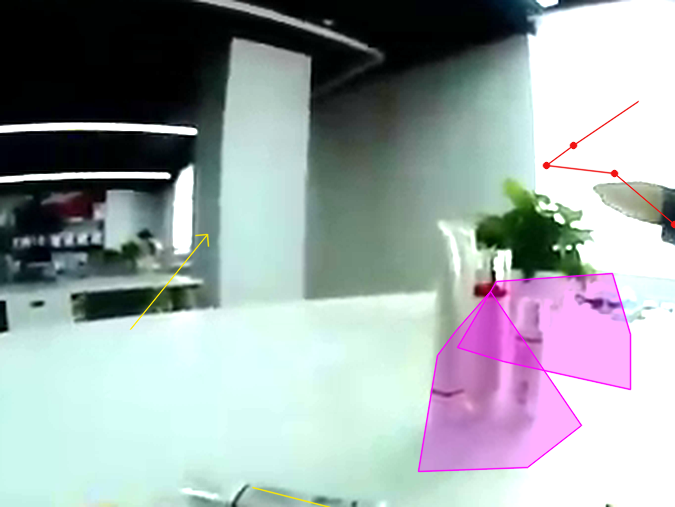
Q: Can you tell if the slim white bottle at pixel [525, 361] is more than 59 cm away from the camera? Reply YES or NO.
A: NO
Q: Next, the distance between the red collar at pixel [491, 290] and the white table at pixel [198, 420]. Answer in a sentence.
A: The distance separating the red collar at pixel [491, 290] and the white table at pixel [198, 420] is roughly 31.3 cm.
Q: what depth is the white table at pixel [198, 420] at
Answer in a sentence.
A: The estimated depth of the white table at pixel [198, 420] from the camera is 36.3 cm.
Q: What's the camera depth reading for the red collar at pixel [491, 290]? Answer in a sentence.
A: From the viewpoint of this photo, the red collar at pixel [491, 290] is 39.3 cm away.
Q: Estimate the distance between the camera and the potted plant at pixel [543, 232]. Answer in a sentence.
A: Judging by eye, the potted plant at pixel [543, 232] is 100.4 cm from the camera.
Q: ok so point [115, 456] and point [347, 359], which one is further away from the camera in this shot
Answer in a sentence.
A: Checking point [115, 456] against point [347, 359], the farther from the camera turns out to be point [347, 359].
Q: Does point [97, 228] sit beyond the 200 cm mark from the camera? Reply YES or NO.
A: YES
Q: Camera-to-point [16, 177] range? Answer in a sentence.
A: In this image, the depth of point [16, 177] is roughly 399.1 cm.
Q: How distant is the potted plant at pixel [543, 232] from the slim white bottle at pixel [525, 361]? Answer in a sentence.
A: As the crow flies, the slim white bottle at pixel [525, 361] to the potted plant at pixel [543, 232] is 75.2 cm.
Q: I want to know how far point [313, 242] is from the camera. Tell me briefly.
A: The depth at point [313, 242] is 412.8 cm.
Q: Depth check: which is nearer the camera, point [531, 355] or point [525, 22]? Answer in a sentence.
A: Measured from the camera, the closer of point [531, 355] and point [525, 22] is point [531, 355].
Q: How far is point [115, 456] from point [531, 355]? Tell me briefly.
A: Point [115, 456] and point [531, 355] are 38.2 cm apart.
